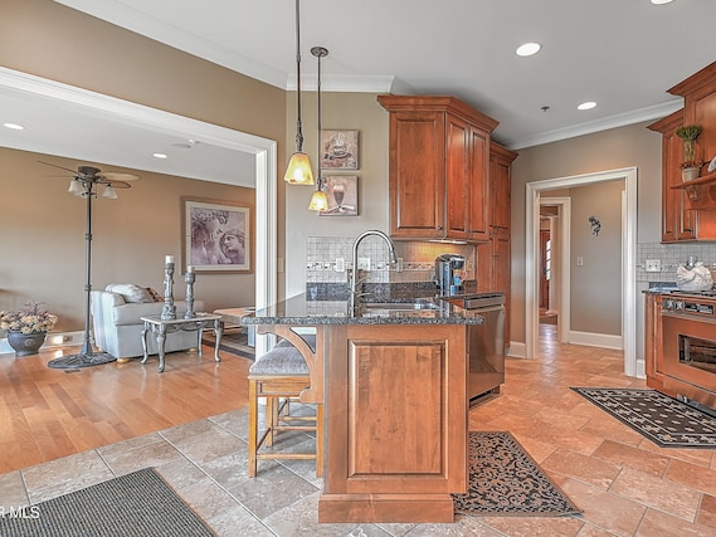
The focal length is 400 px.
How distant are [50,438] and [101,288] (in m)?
3.88

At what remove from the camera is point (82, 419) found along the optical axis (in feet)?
9.33

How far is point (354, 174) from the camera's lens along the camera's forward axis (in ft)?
10.8

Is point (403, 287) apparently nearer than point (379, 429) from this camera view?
No

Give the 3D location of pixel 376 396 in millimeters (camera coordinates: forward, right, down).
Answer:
(1645, 81, 533)

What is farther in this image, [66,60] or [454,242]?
[454,242]

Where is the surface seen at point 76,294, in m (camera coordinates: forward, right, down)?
(5.64, -3.86, 0.36)

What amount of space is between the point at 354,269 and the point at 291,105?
1840 millimetres

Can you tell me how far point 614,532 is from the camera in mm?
1546

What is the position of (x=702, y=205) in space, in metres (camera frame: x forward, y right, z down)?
(3.12, 2.83, -0.52)

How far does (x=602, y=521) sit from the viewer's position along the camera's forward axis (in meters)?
1.62

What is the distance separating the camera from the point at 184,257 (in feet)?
22.0

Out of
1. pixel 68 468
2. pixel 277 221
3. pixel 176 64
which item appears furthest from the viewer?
pixel 277 221

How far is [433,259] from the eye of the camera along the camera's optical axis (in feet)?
12.2

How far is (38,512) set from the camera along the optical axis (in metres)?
1.78

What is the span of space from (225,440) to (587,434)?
227 cm

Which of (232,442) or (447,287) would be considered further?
(447,287)

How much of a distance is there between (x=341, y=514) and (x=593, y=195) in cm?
541

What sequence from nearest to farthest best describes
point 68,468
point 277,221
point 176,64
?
point 68,468, point 176,64, point 277,221

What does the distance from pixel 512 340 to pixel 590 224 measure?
2160 millimetres

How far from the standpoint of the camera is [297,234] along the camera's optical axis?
3289 millimetres

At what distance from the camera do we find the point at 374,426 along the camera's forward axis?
5.42 feet

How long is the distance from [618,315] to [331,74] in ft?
15.1
